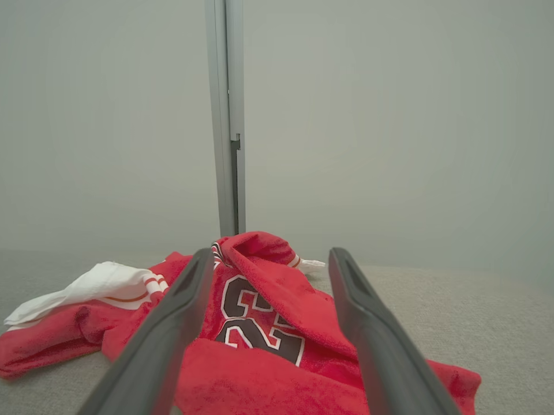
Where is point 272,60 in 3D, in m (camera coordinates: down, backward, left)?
(-0.284, -0.574, 0.009)

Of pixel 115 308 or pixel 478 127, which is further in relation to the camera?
pixel 478 127

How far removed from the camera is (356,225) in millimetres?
663

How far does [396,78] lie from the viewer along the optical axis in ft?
1.86

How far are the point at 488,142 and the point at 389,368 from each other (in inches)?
26.76

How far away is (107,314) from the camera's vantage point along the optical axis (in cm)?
20.9

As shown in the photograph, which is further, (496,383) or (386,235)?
(386,235)

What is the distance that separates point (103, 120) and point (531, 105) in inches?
34.34

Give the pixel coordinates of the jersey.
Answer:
[266, 300]

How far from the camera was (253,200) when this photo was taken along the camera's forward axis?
2.178 feet

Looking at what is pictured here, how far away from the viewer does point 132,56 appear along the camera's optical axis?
0.58 meters

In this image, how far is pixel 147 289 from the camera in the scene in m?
0.22

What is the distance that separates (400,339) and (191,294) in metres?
0.06

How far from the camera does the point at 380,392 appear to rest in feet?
0.20

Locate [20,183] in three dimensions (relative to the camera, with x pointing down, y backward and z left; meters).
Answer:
(-0.062, -0.679, 0.637)

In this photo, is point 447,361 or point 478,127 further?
point 478,127

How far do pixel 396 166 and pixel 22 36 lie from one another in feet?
2.70

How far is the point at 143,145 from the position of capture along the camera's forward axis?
63.8 centimetres
